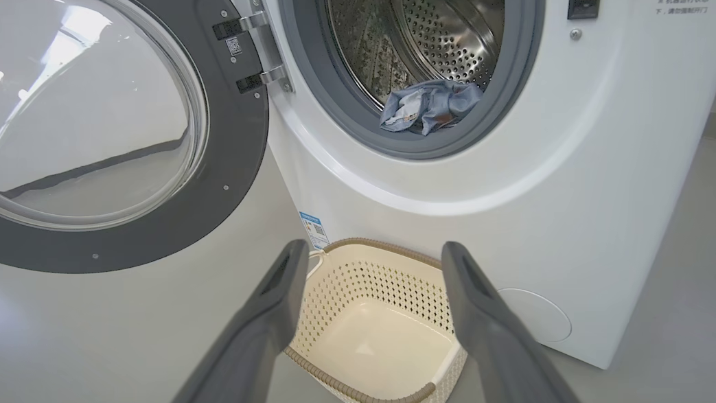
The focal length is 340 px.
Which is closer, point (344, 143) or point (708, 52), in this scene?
point (708, 52)

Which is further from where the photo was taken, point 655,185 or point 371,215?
point 371,215

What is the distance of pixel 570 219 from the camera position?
1.070ft

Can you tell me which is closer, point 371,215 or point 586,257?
point 586,257

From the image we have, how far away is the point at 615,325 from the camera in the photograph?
362 millimetres

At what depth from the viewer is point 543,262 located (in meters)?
0.38

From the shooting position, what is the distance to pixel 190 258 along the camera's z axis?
874 mm

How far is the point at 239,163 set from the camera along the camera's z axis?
51.3 centimetres

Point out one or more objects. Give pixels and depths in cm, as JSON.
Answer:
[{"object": "basket", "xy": [375, 336], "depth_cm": 57.3}, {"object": "clothes", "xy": [431, 106], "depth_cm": 45.6}, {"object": "washing machine", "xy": [598, 154], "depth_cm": 27.6}]

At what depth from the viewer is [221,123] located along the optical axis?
0.47 meters

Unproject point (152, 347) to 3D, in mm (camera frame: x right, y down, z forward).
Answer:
(-396, 283, 649)

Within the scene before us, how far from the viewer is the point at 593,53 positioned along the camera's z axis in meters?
0.25

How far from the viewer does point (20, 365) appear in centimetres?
68.0

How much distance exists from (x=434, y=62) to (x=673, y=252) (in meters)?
0.54

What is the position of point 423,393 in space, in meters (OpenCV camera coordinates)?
(0.066, 0.191, 0.332)

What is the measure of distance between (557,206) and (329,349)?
42.6 centimetres

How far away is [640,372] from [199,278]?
0.84 metres

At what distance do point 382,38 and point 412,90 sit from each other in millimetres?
214
